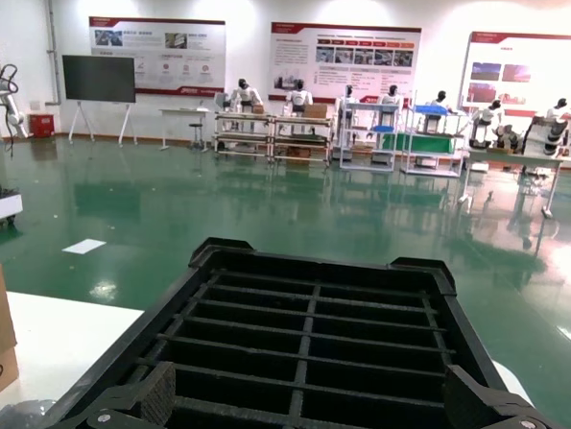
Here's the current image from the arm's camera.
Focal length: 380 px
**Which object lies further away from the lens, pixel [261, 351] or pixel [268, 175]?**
pixel [268, 175]

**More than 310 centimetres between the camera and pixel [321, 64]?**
yes

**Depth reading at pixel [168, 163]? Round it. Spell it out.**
five hundred twenty-nine centimetres

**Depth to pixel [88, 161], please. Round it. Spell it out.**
five hundred four centimetres

